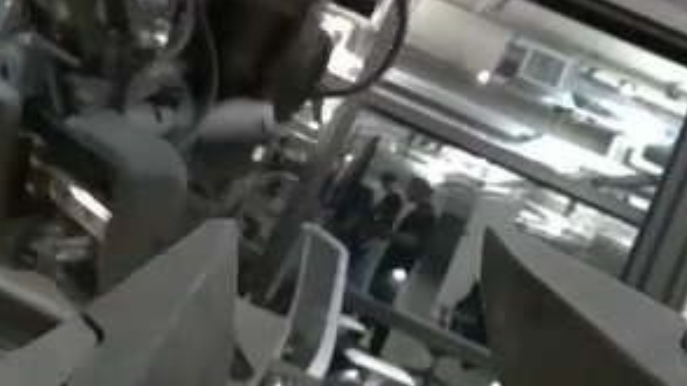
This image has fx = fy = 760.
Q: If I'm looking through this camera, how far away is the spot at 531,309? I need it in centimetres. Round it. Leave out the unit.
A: 9
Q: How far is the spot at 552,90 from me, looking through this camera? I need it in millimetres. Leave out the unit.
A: 3548
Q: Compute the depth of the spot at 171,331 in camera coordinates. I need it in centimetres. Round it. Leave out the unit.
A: 7
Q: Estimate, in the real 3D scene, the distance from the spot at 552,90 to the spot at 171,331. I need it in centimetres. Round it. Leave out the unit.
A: 364
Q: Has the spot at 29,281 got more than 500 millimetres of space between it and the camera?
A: yep
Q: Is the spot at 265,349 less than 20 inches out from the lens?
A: nope
